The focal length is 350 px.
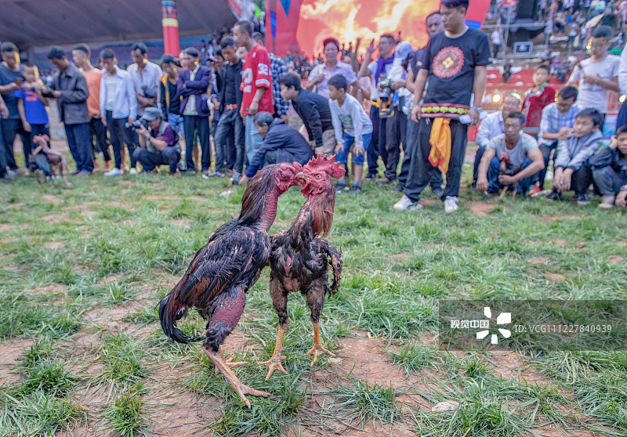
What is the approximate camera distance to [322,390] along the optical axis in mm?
1991

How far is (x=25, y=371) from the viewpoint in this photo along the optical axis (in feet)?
6.78

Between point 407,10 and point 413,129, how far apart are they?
41.1 feet

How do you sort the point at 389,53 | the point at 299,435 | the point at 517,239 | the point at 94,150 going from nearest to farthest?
the point at 299,435 → the point at 517,239 → the point at 389,53 → the point at 94,150

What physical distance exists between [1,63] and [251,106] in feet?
17.7

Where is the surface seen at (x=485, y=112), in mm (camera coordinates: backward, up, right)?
(-14305, 4292, 6952)

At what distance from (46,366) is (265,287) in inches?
60.0

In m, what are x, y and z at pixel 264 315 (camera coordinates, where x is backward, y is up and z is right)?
(-2.68, -0.73, -0.37)

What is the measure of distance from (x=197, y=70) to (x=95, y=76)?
2531 millimetres

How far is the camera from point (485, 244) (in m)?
3.77

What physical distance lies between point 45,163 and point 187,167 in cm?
259

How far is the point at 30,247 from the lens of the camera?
3.62 metres

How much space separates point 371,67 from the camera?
308 inches

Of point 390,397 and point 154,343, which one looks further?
point 154,343

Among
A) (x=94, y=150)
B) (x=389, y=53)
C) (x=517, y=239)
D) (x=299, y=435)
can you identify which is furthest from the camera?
(x=94, y=150)

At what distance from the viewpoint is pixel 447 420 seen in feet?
5.74

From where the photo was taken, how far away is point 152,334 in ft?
7.99

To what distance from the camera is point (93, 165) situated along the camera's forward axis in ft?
26.3

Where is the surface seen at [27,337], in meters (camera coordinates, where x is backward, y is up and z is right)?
(-2.40, -0.81, -1.94)

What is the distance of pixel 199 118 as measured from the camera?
751cm

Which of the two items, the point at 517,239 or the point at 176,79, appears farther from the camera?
the point at 176,79

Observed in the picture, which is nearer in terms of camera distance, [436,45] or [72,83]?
[436,45]

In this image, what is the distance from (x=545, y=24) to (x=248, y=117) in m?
23.4
